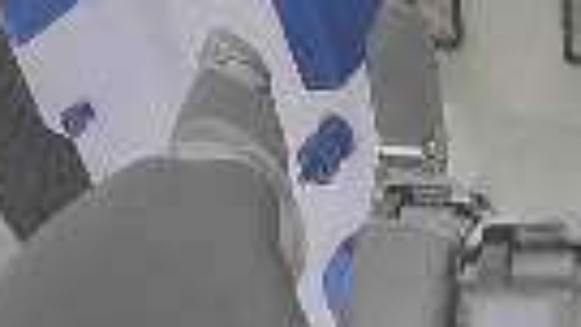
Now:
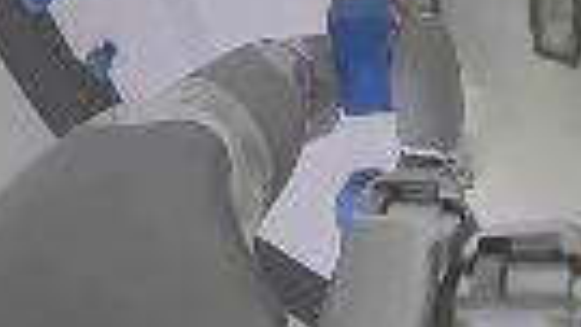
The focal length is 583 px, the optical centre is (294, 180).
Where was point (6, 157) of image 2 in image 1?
out of view
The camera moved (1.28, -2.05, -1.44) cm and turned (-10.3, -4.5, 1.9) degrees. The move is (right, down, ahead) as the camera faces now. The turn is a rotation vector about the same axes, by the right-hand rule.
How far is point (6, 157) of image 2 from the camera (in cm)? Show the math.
Match in image 1: out of view, so can't triangulate
Depth by eye ~ 149.0 cm
